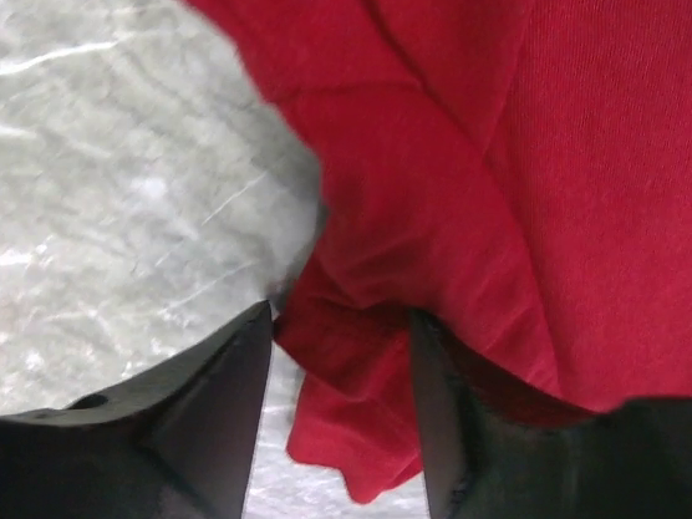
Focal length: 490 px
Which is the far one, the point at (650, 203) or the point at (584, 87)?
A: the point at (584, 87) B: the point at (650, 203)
B
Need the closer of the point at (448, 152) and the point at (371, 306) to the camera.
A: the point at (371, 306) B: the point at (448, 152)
B
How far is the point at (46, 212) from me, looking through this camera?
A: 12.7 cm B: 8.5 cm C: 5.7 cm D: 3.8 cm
A
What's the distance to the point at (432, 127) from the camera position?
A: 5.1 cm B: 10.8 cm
B
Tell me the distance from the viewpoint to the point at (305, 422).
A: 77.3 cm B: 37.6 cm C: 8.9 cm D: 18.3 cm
D
